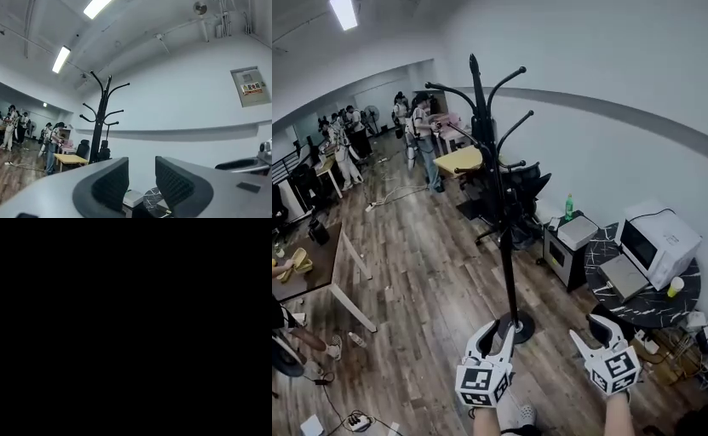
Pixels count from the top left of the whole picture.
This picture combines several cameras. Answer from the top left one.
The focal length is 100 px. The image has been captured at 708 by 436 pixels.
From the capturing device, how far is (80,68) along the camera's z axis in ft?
8.63

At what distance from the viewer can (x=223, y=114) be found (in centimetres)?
91.6

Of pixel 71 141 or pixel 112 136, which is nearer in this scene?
pixel 112 136

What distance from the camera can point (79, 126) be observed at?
10.342ft

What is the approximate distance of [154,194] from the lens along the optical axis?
78.8 cm

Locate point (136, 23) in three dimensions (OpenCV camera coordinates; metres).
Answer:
(-0.008, -1.692, 1.548)

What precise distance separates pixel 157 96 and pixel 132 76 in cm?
95.2

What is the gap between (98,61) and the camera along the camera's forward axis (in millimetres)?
2571

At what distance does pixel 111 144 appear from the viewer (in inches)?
82.13

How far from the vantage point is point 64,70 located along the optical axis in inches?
106.96

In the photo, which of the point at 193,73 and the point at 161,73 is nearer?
the point at 193,73

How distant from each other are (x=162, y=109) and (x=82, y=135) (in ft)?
9.59

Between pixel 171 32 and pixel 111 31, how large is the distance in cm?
124.8

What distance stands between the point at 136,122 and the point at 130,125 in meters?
0.15

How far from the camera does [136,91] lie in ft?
6.47

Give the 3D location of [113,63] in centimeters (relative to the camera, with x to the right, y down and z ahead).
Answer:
(-57.7, -118.1, 236.1)
